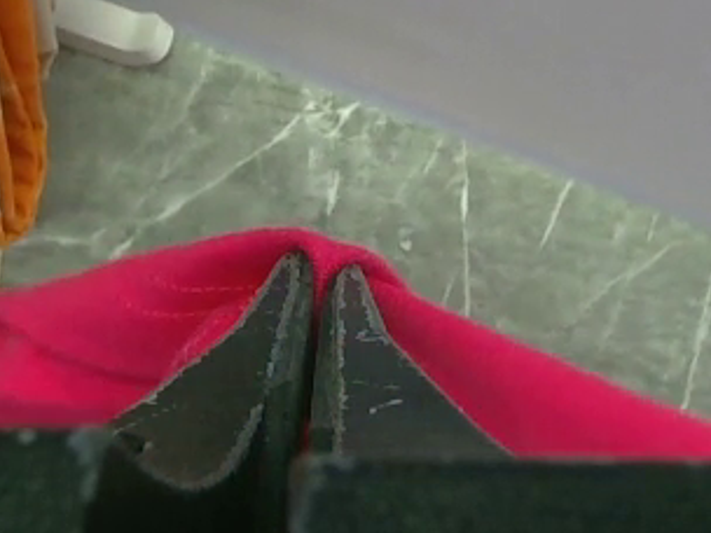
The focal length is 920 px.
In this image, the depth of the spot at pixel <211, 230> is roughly 56.4 cm.
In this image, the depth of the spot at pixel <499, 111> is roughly 62.4 cm.
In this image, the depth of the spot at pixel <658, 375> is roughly 67.0 cm.
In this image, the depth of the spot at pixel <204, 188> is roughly 57.0 cm.
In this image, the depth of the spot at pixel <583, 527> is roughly 3.3 cm.
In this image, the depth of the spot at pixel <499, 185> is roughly 66.0 cm.
